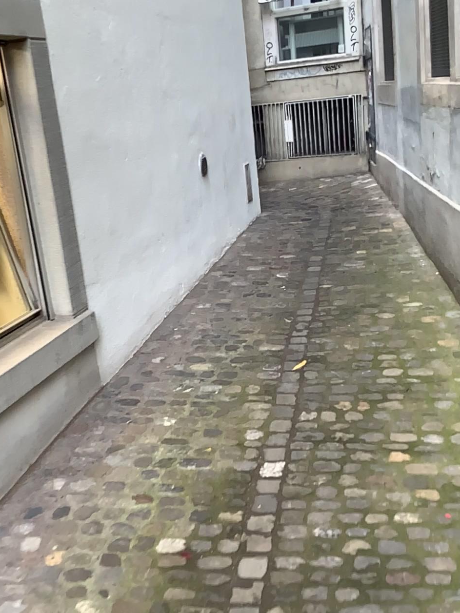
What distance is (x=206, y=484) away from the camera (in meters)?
2.76

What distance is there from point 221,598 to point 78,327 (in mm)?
1455

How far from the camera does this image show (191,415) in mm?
3249

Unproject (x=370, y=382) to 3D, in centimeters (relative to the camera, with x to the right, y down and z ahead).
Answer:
(61, 33, 337)

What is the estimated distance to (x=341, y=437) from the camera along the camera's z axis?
2.97 metres

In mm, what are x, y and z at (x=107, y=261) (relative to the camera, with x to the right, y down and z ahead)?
(-580, -212, 3680)

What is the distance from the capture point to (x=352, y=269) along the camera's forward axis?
478cm

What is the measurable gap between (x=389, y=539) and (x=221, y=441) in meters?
0.85

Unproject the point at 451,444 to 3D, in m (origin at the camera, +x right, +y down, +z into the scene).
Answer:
(0.79, 0.50, 2.83)

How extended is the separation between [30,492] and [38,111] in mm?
1522

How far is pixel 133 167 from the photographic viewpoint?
406cm

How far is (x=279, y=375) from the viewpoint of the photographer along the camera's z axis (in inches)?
139

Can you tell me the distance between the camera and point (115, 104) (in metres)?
3.82

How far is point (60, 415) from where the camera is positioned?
3245 millimetres

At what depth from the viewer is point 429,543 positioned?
7.68ft

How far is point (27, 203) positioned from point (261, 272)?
1.94 metres
